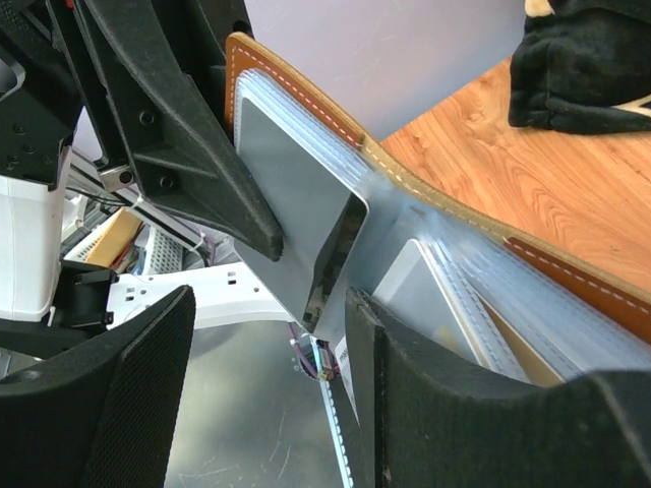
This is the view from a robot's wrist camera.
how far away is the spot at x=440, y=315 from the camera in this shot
0.109 metres

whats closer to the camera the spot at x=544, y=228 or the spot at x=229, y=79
The spot at x=229, y=79

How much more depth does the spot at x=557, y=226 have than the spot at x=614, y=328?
0.380 metres

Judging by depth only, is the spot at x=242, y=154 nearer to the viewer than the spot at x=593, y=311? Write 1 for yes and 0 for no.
0

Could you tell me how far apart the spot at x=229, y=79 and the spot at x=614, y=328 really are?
0.125 metres

